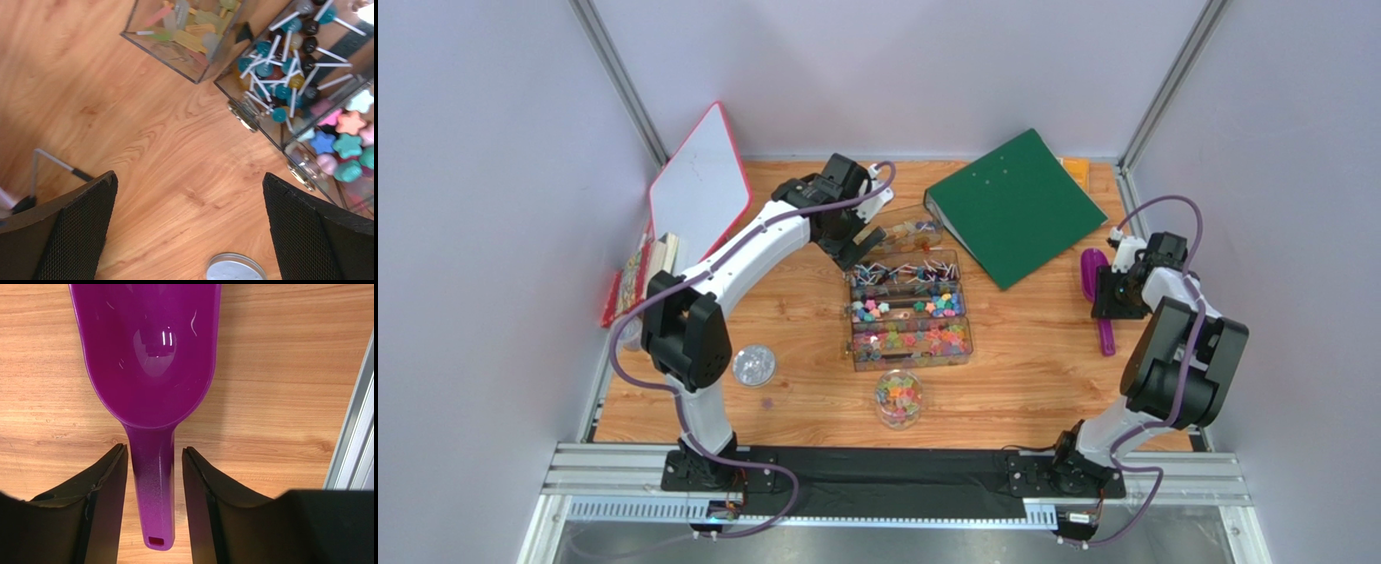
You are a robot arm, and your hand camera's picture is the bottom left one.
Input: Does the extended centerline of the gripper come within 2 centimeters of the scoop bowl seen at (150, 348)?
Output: no
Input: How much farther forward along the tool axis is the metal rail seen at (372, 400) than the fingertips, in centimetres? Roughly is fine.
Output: roughly 3 centimeters
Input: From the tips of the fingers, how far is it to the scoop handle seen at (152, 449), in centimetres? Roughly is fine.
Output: roughly 2 centimeters
